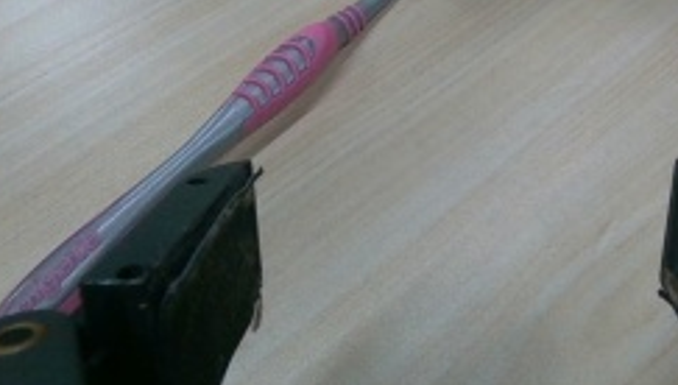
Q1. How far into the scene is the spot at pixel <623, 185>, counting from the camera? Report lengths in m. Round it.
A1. 0.14m.

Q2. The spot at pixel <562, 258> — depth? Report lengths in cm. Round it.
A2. 13cm.

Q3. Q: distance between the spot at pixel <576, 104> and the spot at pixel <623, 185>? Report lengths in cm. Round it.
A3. 3cm.

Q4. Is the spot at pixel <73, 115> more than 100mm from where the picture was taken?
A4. Yes.

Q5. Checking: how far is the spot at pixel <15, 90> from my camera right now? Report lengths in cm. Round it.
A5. 19cm.

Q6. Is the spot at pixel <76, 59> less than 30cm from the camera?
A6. Yes.

